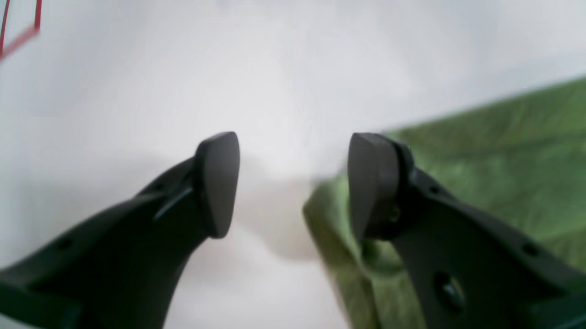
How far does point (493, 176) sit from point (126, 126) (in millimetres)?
282

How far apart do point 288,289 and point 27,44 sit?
1.208 feet

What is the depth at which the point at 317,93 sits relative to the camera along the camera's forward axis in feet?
0.564

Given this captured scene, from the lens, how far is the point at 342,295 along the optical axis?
0.553ft

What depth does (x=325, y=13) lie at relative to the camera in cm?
16.9

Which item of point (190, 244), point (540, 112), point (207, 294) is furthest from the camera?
point (207, 294)

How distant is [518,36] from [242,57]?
174 millimetres

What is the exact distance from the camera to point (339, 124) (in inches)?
6.64

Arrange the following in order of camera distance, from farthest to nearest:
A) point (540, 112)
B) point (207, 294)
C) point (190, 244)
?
point (207, 294) → point (540, 112) → point (190, 244)

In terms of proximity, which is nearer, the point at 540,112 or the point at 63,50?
the point at 540,112

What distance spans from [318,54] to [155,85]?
0.462 ft

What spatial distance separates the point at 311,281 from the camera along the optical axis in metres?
0.176

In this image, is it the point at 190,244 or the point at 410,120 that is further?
the point at 410,120

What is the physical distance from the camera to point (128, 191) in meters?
0.219

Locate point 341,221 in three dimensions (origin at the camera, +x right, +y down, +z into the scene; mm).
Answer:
(29, 36, 166)

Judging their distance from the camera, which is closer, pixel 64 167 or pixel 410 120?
pixel 410 120

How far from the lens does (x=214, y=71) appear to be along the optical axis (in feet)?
0.637

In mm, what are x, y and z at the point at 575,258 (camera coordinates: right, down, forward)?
(157, 52, 137)

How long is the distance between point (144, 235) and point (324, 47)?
156mm

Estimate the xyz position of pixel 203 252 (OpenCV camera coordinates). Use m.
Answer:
(-0.076, 0.069, 0.200)

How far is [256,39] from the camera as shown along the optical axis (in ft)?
0.602

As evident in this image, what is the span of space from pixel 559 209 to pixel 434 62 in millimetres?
109

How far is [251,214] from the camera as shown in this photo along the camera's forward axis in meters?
0.188
